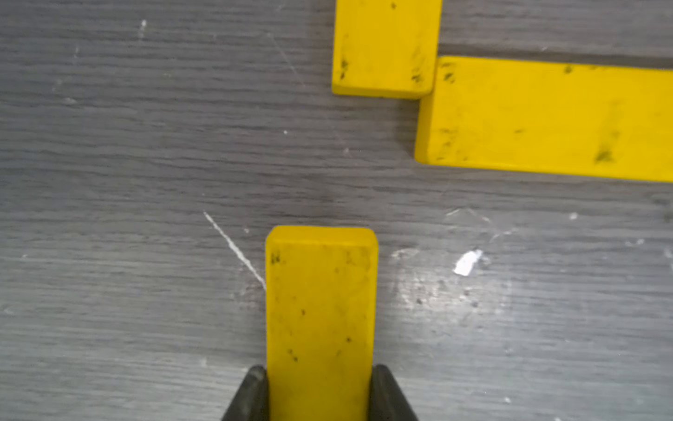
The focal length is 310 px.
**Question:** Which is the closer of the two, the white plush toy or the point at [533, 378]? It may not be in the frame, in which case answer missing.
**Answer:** missing

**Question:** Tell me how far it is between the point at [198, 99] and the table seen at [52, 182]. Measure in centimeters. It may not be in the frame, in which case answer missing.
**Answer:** 6.1

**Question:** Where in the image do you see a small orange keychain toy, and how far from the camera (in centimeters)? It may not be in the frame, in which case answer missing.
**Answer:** missing

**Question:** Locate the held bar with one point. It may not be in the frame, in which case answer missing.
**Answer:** [320, 307]

